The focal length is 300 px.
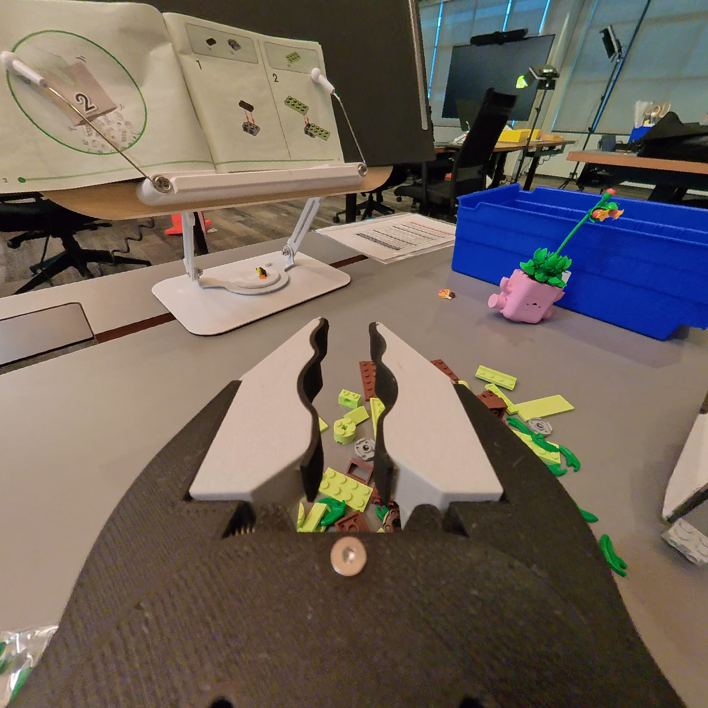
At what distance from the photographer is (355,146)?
0.320 meters

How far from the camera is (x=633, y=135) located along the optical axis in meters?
1.785

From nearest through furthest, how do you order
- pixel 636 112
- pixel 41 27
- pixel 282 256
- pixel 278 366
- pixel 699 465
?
pixel 278 366 < pixel 699 465 < pixel 41 27 < pixel 282 256 < pixel 636 112

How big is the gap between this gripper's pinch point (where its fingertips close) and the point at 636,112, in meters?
2.732

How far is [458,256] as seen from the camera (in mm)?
448

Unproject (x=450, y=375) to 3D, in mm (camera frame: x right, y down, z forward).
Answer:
(88, 19, 271)

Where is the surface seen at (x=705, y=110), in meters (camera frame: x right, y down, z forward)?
(5.210, -3.600, 4.397)

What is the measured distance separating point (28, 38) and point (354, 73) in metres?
0.255

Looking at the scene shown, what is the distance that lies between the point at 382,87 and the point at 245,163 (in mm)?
195

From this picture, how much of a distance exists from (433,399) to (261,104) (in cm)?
30.4

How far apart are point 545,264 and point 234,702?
36.8 cm

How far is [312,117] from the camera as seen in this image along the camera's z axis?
288 mm

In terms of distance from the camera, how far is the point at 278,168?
27.1cm

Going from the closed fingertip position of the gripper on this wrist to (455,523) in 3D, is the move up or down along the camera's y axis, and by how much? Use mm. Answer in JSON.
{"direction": "down", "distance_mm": 50}

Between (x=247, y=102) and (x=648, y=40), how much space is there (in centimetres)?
771.7

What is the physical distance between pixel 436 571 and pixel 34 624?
0.198 meters

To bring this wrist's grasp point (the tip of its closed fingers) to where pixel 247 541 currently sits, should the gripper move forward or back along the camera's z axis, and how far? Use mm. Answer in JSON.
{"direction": "back", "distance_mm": 101}

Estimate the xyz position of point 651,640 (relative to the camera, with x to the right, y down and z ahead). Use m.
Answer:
(0.136, 0.131, 0.135)

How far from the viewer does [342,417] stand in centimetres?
23.1

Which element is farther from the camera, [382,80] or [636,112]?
[636,112]

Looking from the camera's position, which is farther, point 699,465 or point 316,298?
point 316,298

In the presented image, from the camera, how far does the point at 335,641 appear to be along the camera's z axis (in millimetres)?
41

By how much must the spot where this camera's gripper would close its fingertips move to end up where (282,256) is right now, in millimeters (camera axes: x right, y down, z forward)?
(-114, -142, 323)

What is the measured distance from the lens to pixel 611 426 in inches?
9.15

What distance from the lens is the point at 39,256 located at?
6.952 ft

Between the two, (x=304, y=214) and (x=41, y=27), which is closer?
(x=41, y=27)

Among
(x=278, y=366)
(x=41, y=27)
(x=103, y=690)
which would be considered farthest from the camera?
(x=41, y=27)
